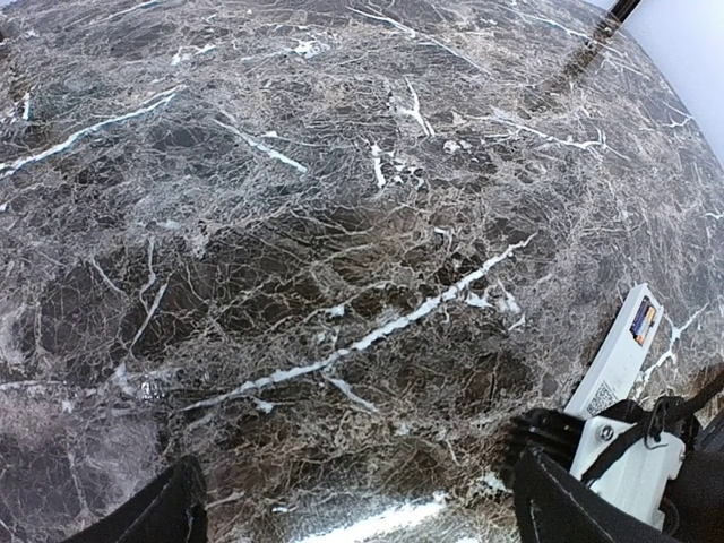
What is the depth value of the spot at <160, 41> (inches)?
~11.3 in
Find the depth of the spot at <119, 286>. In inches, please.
~8.3 in
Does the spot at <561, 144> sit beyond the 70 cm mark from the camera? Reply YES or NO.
NO
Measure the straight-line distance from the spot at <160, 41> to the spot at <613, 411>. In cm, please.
~45.2 cm
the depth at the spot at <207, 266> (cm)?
~22.8 cm
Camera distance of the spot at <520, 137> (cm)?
~32.6 cm
